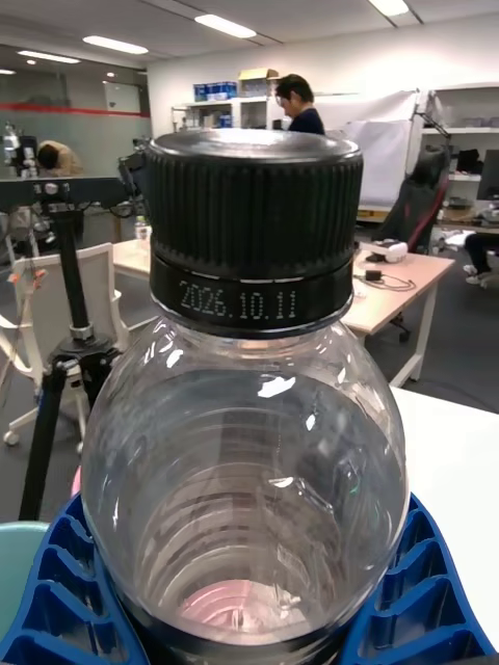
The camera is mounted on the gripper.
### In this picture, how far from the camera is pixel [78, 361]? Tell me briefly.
The camera is 0.77 m from pixel [78, 361].

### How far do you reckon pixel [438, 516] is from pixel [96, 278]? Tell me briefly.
That's roughly 1.63 m.

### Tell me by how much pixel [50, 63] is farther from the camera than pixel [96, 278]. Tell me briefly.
I'd say 4.28 m.

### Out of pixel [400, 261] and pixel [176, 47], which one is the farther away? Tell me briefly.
Looks like pixel [176, 47].

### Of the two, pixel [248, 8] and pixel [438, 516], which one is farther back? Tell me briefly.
The farther one is pixel [248, 8].

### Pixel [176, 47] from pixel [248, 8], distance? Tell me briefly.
That's roughly 1.76 m.

